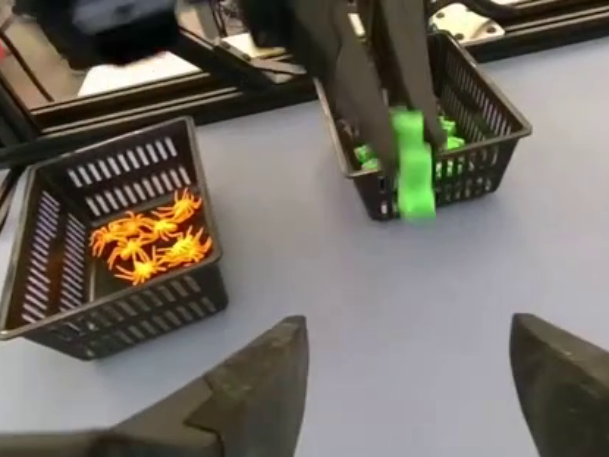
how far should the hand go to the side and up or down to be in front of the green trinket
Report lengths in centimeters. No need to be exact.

Right 1 centimetre and up 3 centimetres.

